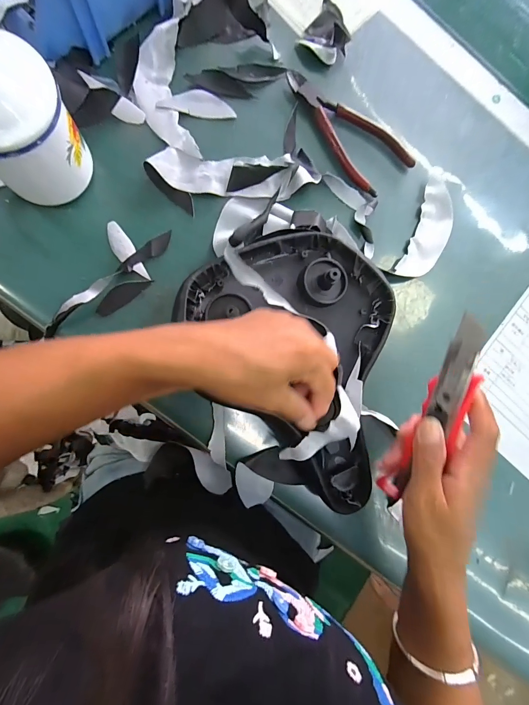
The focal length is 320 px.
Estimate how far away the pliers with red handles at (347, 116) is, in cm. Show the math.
Edge pixels: (286, 71), (414, 166)
Physical size ≈ 16.9 cm
Size in pixels = sqrt((414 - 286)^2 + (166 - 71)^2) = 159 px
Distance = focal length * physical size / size in pixels = 320 * 16.9 / 159 = 34.0 cm
